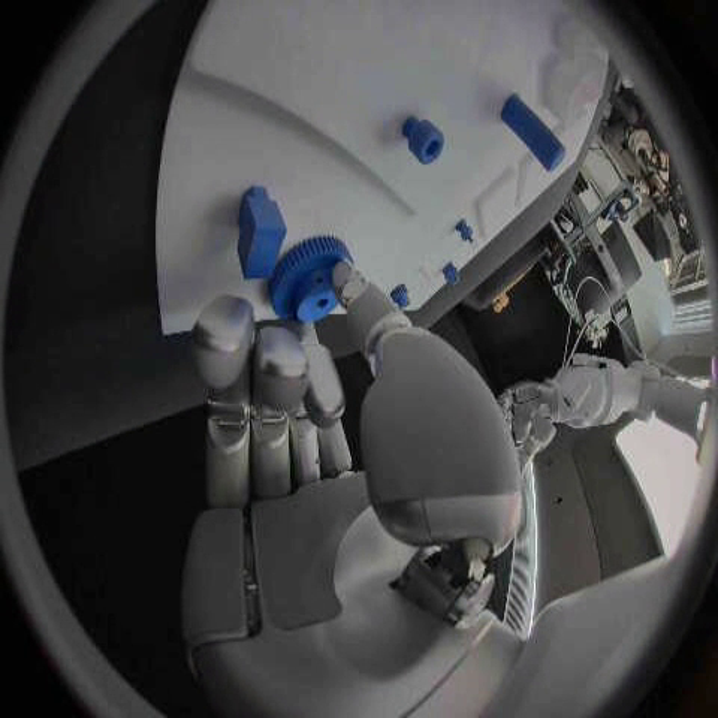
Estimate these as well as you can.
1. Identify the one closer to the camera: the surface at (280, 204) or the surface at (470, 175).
the surface at (280, 204)
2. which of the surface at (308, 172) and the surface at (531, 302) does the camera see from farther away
the surface at (531, 302)
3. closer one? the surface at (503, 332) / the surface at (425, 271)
the surface at (425, 271)
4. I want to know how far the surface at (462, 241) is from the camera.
22.1 centimeters
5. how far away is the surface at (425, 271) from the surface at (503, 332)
298.9 centimeters
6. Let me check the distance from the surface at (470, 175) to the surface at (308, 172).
12.2 centimeters
